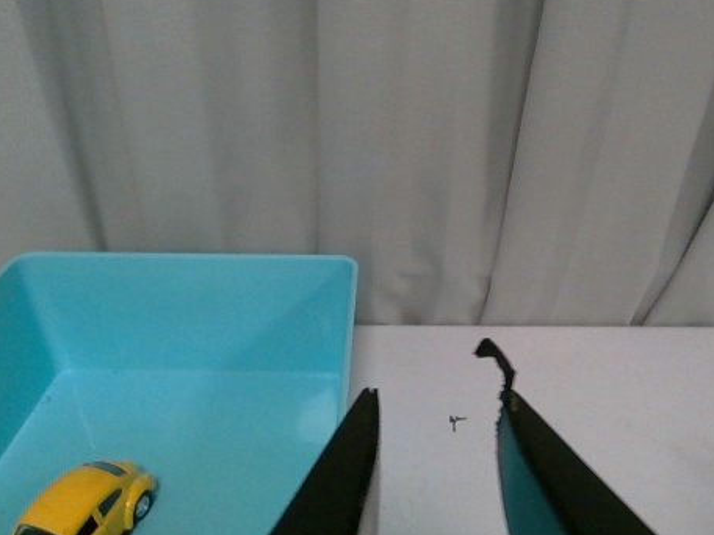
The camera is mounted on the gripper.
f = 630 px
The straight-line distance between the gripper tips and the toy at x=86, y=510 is 29.3 cm.
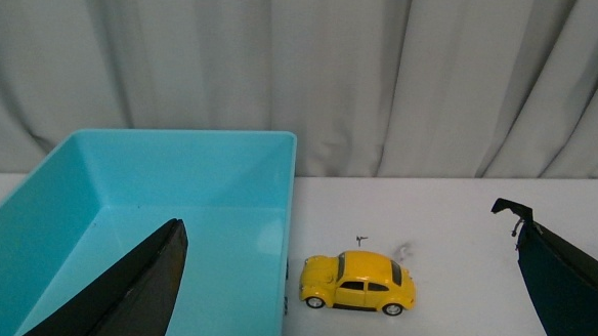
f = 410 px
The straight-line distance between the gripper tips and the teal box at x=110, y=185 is 43.9 cm.
